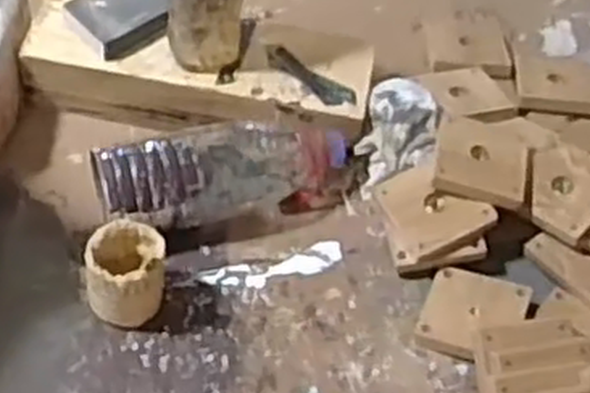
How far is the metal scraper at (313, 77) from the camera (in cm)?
92.7
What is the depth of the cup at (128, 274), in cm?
82.0
